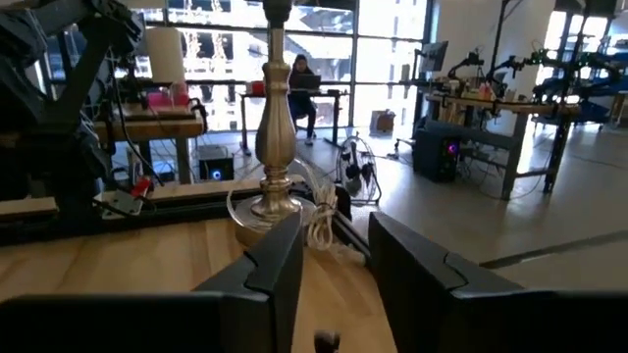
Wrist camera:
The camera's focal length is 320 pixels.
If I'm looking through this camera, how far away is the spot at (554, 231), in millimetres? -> about 2333 millimetres
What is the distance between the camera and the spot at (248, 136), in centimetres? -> about 468 centimetres
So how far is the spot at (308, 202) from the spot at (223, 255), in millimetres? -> about 152 millimetres
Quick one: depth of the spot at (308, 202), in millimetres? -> about 503 millimetres
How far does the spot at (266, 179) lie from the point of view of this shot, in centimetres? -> about 47 centimetres
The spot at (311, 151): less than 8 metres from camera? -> yes
